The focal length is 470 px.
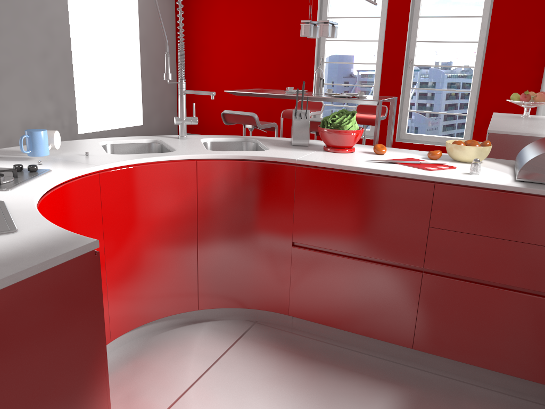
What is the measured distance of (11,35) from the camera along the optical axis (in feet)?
17.4

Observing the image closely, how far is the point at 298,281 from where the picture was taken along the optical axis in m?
2.27

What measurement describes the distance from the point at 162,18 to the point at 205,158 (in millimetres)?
6212

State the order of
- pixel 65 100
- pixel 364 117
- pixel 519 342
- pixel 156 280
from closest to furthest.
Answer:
pixel 519 342 < pixel 156 280 < pixel 364 117 < pixel 65 100

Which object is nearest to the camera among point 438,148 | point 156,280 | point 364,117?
point 156,280

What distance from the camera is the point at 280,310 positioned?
2352mm

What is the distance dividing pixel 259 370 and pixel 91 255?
3.98ft

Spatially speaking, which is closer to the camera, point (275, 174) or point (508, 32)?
point (275, 174)

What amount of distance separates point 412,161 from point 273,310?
99 cm

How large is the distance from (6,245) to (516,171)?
5.96 ft

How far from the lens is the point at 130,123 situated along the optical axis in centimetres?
760

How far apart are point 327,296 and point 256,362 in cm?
44

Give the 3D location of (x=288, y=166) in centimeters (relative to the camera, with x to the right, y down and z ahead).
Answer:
(7, -17, 214)

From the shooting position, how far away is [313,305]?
226cm

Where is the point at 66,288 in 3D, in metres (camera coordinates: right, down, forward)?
(-0.45, 0.18, 1.03)

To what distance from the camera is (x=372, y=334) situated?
2.17 metres

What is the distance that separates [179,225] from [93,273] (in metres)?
1.11

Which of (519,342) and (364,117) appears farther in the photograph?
(364,117)

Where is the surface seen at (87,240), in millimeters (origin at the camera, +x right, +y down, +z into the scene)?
(-424, 83, 1078)

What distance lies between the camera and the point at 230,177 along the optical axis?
7.21ft

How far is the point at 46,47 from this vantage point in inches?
225

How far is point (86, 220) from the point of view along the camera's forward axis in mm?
1820

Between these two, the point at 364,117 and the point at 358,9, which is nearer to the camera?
the point at 364,117
